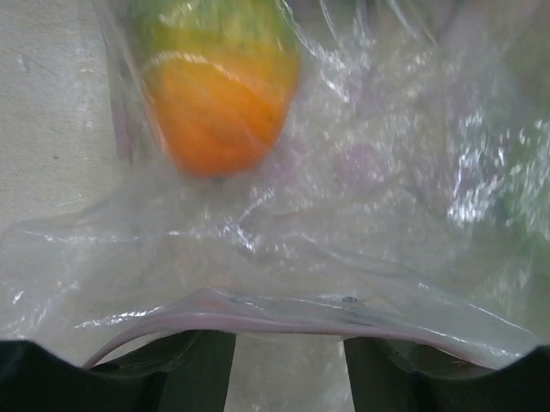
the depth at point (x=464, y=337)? 18.6 cm
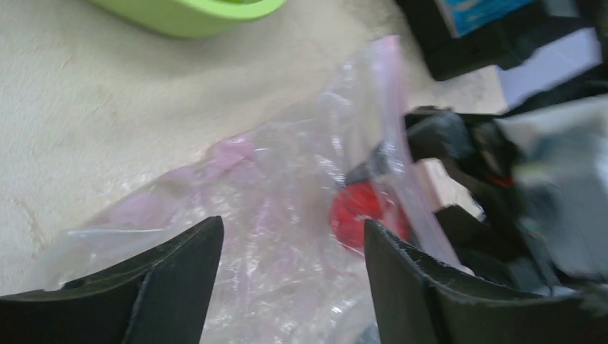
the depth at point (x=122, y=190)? 20.1 cm
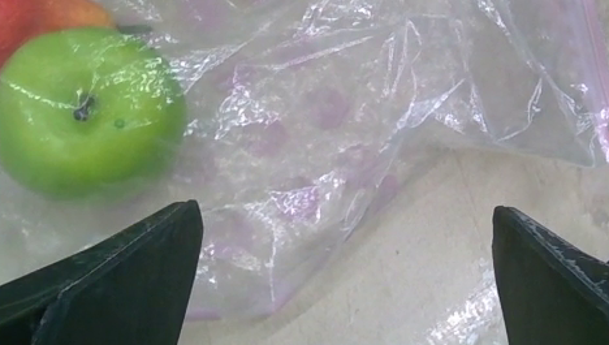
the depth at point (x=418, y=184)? 32.8 cm
